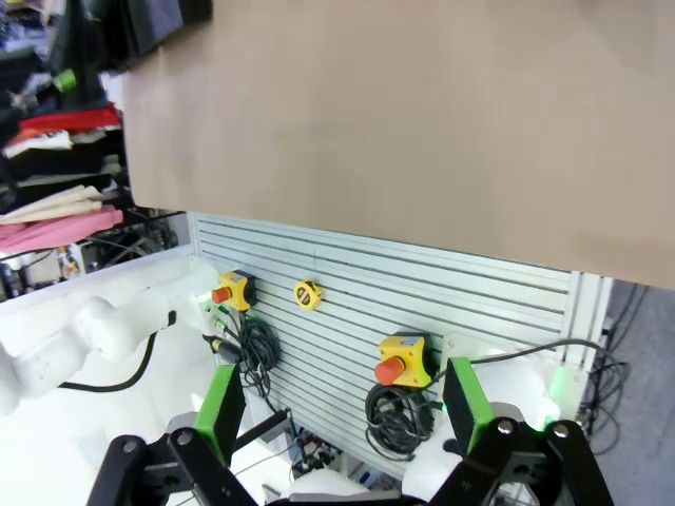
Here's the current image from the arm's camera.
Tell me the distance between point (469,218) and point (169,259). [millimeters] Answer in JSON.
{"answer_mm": 1967}
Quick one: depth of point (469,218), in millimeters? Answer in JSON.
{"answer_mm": 389}
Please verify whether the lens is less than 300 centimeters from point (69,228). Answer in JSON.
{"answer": true}
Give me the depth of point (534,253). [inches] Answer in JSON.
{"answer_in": 13.8}
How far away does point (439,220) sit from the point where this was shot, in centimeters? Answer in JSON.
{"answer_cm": 41.4}
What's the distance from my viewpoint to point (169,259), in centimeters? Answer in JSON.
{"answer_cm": 202.9}
